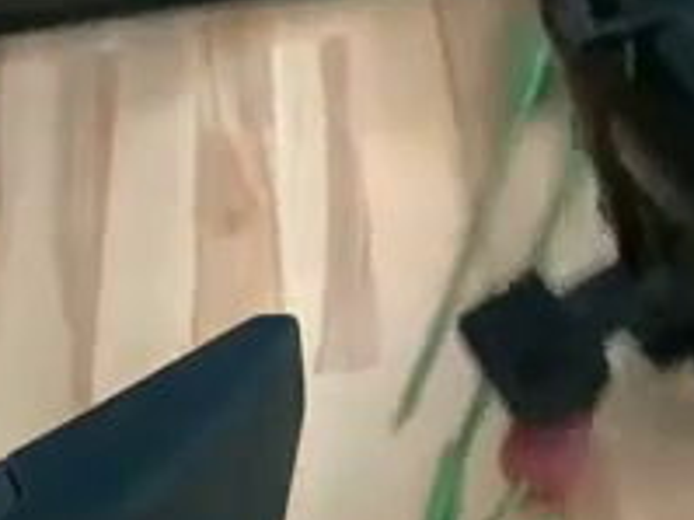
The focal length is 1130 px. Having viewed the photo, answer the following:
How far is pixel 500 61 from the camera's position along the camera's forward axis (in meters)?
0.638

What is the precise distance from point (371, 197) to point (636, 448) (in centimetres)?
19.5

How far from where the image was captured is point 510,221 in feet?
1.843

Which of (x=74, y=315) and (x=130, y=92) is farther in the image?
(x=130, y=92)

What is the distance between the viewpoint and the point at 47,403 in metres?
0.539

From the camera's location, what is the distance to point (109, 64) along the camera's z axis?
68.9 cm

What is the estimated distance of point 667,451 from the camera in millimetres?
468

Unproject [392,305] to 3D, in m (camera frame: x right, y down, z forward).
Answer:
(0.023, 0.021, 0.541)

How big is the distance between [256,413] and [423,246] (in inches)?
18.47

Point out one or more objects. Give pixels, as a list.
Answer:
- red tulip [538,451]

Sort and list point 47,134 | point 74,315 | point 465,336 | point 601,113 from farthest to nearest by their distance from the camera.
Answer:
point 47,134 → point 74,315 → point 465,336 → point 601,113

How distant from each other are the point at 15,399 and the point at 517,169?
260 millimetres

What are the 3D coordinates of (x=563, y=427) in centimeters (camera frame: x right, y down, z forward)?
(7.8, 6.0, 40.4)

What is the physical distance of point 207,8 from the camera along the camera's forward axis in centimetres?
70.8

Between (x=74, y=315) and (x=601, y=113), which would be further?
(x=74, y=315)

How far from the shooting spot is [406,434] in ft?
1.628

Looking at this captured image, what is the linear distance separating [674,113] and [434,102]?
333 millimetres

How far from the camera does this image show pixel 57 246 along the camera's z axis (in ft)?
1.968
